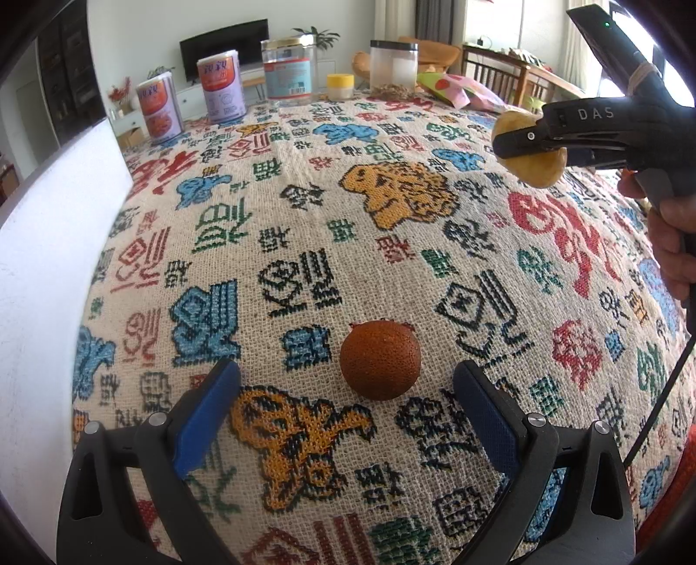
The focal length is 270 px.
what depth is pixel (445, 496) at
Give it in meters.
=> 0.078 m
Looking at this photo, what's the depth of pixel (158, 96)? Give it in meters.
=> 0.259 m
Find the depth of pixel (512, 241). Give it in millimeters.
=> 165 mm
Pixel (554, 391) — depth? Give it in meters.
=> 0.100 m
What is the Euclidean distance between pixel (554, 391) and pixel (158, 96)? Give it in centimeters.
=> 55.4 cm
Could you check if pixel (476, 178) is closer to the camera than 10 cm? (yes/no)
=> no
